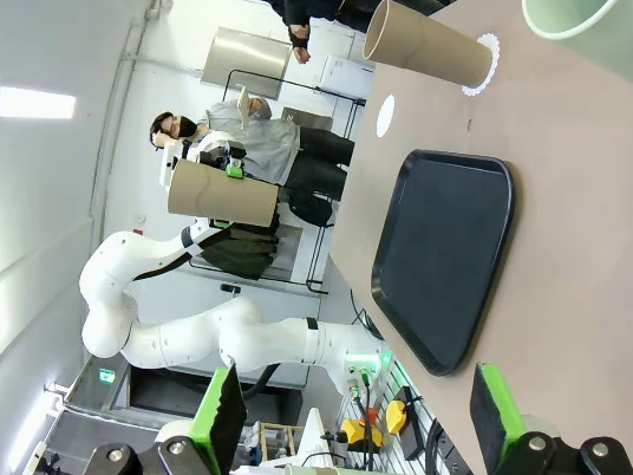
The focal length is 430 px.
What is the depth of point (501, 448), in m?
0.101
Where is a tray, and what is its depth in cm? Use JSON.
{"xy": [446, 255], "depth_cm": 54.9}
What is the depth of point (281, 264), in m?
4.636
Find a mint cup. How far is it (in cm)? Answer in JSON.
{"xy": [627, 30], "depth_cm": 13.8}
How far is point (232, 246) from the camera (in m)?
4.163
